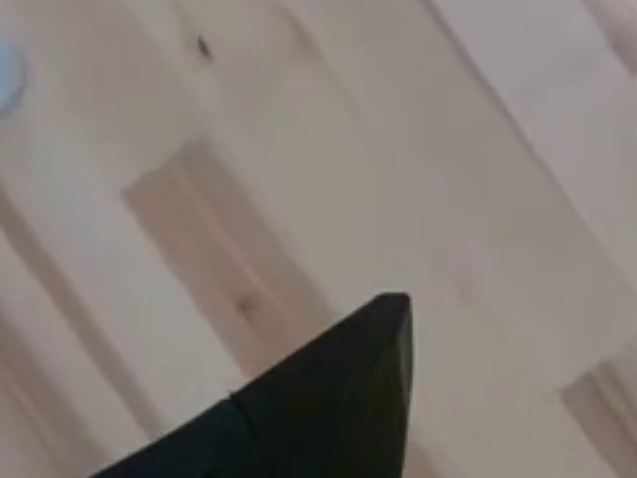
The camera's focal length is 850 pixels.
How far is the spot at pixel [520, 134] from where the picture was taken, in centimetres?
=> 29.5
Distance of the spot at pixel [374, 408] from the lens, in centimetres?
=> 8.7
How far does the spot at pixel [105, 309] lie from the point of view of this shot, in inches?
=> 13.1
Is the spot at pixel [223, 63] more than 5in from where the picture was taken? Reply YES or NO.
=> YES.
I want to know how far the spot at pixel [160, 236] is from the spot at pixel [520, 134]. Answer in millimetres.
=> 136
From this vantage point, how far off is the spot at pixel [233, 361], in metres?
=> 0.326
